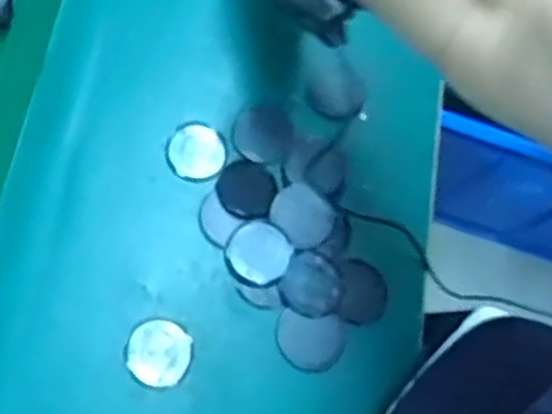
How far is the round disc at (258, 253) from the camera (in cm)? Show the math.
Edges: (233, 233), (283, 275)
True size ≈ 5.1 cm
Size in the image = √((283 - 233)² + (275 - 233)²) = 65 px
Focal length ≈ 760 px
Depth = focal length · true size / size in the image = 760 · 5.1 / 65 = 59.6 cm
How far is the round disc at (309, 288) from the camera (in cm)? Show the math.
Edges: (309, 250), (309, 317)
True size ≈ 5.2 cm
Size in the image = 317 - 250 = 67 px
Depth = focal length · true size / size in the image = 760 · 5.2 / 67 = 59.0 cm
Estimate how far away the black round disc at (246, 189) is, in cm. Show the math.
Edges: (214, 189), (277, 189)
True size ≈ 5.1 cm
Size in the image = 277 - 214 = 63 px
Depth = focal length · true size / size in the image = 760 · 5.1 / 63 = 61.5 cm
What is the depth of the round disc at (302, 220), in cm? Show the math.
Edges: (280, 191), (325, 240)
True size ≈ 5.3 cm
Size in the image = √((325 - 280)² + (240 - 191)²) = 67 px
Depth = focal length · true size / size in the image = 760 · 5.3 / 67 = 60.1 cm
